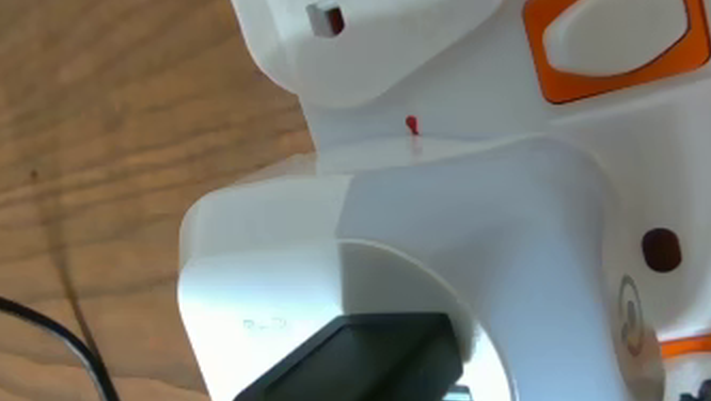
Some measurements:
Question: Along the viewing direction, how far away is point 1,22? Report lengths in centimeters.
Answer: 19.8 cm

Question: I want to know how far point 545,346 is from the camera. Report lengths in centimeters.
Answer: 7.6 cm

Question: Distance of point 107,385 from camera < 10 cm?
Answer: no

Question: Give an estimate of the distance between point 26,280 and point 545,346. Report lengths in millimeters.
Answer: 217 mm

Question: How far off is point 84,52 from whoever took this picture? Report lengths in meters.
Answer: 0.183 m

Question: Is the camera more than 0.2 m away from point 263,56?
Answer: no

